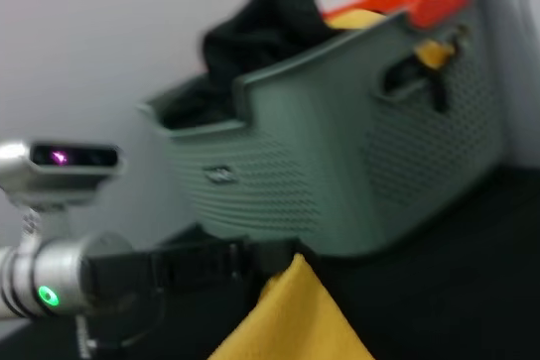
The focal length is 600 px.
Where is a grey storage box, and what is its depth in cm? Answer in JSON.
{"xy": [339, 163], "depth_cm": 50.3}
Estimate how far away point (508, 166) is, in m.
0.592
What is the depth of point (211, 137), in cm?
59.2
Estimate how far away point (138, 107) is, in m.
0.710
